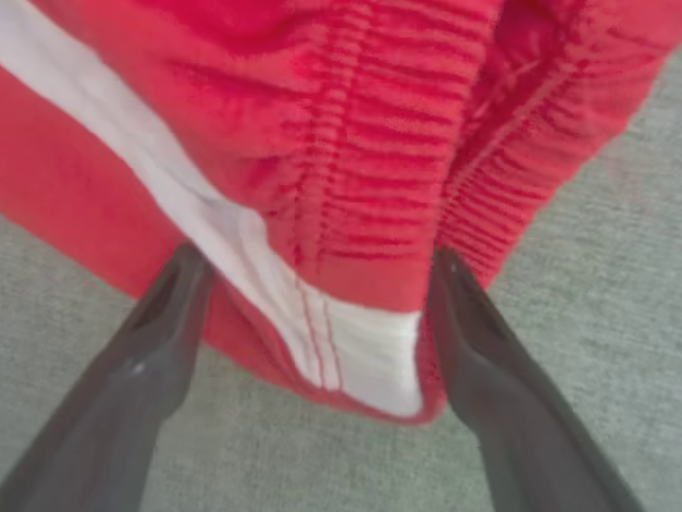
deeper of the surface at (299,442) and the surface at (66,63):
the surface at (299,442)
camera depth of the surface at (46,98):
9.4 centimeters
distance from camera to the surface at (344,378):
9.9 centimeters
